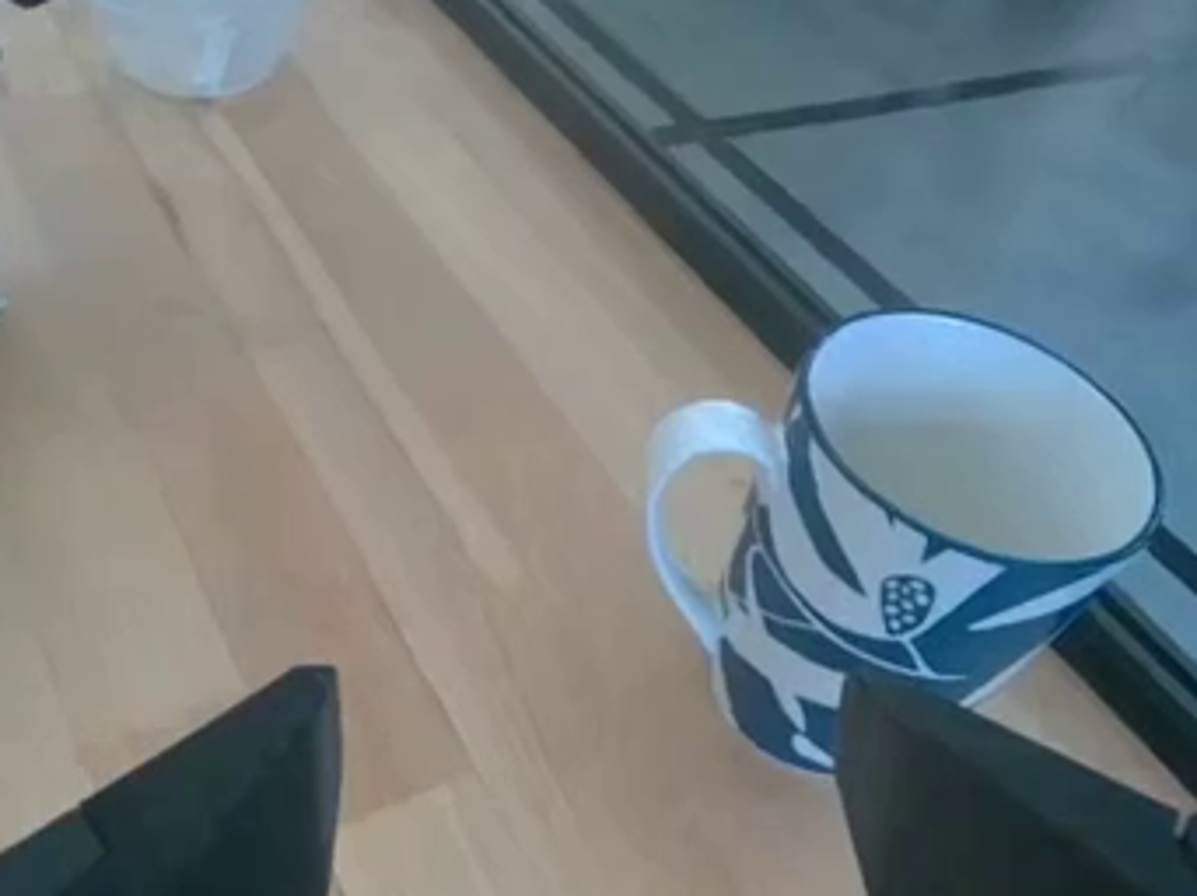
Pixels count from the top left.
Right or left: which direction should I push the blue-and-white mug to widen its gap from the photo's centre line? right
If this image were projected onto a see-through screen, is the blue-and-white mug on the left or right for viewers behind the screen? left
